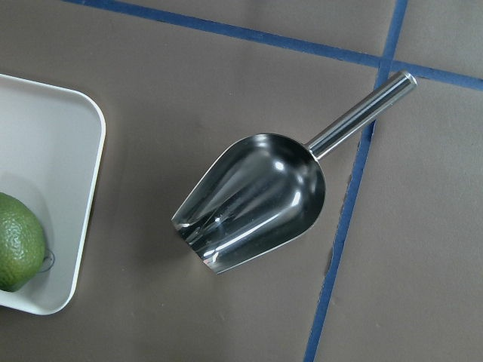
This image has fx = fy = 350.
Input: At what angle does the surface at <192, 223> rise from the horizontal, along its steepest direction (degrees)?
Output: 13°
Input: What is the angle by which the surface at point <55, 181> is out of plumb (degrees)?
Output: 90°
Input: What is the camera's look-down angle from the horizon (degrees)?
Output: 84°
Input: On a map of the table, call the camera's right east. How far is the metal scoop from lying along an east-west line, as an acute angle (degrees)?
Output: 39°
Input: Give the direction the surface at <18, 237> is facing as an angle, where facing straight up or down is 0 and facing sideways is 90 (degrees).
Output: 61°
